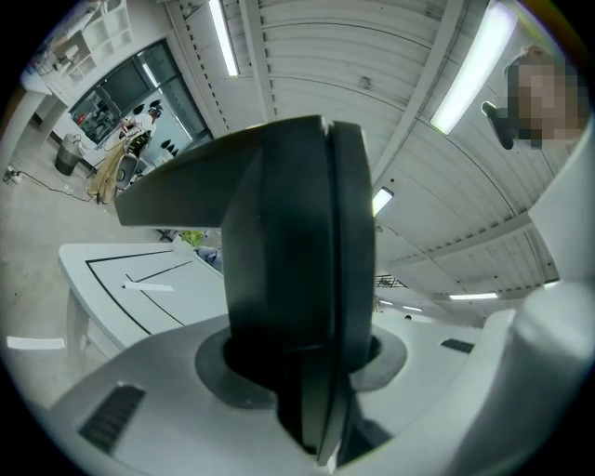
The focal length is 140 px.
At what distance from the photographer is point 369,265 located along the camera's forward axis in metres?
0.053

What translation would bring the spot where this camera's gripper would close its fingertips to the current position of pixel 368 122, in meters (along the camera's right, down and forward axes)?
(0.867, -1.498, 1.235)

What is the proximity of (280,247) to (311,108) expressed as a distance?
2457mm

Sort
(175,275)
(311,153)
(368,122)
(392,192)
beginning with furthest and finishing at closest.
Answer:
(392,192) > (368,122) > (175,275) > (311,153)

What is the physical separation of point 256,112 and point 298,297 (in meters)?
3.419

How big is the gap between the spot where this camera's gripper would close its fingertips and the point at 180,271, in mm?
493

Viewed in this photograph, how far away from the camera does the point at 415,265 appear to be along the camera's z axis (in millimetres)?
3097

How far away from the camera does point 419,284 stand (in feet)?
11.890

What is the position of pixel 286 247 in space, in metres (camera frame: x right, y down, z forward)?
(-0.004, 0.004, 0.053)

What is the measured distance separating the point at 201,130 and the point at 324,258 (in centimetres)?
475.6

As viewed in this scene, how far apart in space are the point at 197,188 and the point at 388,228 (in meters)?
3.376

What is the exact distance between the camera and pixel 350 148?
5.4cm

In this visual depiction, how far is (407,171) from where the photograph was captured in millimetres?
1533

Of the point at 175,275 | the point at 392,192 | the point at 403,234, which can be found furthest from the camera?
the point at 403,234

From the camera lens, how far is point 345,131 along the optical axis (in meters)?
0.054

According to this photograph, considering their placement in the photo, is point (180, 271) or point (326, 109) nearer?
point (180, 271)

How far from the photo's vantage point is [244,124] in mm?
2673

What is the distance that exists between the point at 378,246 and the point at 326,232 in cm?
419.6

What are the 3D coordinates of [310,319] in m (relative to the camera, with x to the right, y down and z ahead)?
(0.005, 0.034, 0.054)

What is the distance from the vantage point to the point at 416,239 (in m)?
2.394

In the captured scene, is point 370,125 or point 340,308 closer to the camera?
point 340,308

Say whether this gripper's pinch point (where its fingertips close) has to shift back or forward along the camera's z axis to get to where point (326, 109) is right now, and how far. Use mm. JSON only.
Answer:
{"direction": "forward", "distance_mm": 1395}

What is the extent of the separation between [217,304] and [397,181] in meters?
2.474

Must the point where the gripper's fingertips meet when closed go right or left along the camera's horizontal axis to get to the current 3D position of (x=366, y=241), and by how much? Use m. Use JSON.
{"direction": "right", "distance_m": 0.020}

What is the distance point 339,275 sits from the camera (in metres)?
0.054

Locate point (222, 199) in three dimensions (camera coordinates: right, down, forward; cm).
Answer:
(-3.2, -1.7, 5.5)
